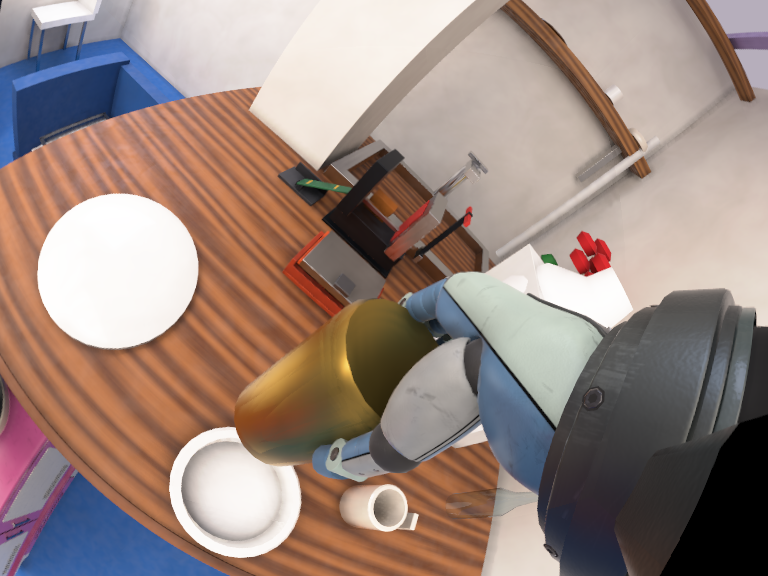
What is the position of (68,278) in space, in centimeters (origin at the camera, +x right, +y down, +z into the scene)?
(-52.8, -1.6, 32.2)

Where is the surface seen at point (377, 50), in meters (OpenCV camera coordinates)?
(-0.019, -0.676, 0.696)

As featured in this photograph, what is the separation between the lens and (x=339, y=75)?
0.768 metres

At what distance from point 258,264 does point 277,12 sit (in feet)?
6.350

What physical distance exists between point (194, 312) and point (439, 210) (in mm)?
627

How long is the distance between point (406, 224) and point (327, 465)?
30.89 inches

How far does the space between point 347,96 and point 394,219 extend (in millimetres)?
444

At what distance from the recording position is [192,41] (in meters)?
1.556

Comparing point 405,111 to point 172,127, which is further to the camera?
point 405,111

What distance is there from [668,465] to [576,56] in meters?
1.954

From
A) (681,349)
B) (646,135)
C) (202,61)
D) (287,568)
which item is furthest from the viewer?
(202,61)

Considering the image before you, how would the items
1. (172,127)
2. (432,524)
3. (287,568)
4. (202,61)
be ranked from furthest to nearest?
(202,61) > (172,127) > (432,524) > (287,568)

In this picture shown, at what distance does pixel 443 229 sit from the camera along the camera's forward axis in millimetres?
1414

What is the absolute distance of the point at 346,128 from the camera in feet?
2.845

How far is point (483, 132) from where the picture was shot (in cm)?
154.9

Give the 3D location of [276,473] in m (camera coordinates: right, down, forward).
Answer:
(-0.181, 0.313, 0.433)

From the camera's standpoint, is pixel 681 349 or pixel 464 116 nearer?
pixel 681 349

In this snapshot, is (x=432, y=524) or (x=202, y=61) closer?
(x=432, y=524)

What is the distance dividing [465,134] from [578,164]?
2.297 feet

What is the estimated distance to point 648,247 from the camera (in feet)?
3.110

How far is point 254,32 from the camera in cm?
146.9

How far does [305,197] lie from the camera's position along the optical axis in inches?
33.54

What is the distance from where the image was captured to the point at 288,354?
0.147 m
